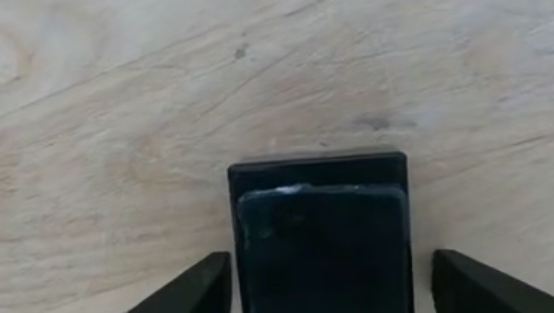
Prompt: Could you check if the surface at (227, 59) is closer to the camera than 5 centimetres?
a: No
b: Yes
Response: a

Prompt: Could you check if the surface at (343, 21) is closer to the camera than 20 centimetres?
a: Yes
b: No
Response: a

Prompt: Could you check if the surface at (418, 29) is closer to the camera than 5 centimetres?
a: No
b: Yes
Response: a

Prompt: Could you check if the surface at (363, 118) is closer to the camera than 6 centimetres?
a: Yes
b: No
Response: b

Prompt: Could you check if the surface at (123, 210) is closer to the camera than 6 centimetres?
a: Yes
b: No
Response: b

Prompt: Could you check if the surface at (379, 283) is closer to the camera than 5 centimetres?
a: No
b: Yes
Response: a

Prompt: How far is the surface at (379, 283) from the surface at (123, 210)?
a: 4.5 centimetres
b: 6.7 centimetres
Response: b

